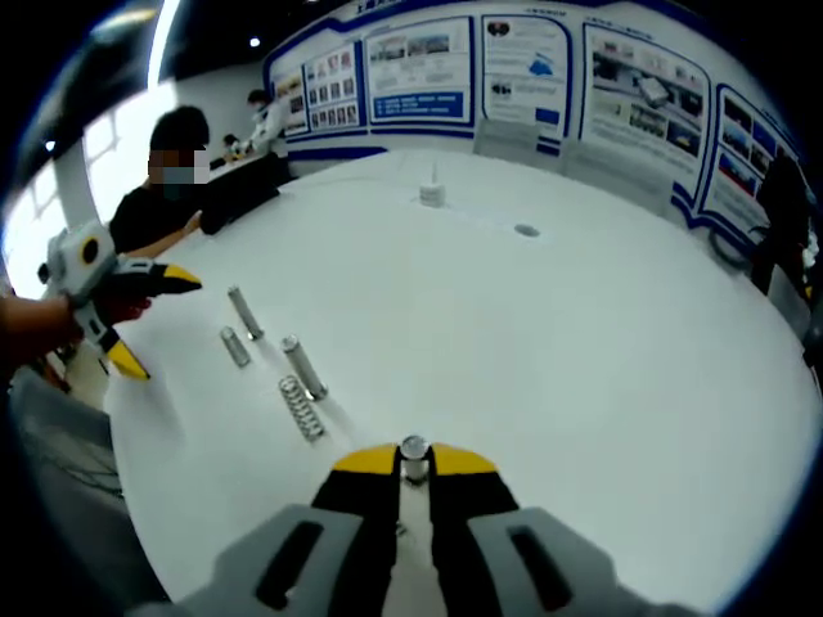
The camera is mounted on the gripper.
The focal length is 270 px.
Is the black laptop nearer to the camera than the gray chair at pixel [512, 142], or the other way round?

The black laptop

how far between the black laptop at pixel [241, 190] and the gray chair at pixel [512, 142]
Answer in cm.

170.3 cm

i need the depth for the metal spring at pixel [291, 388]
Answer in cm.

18.3 cm

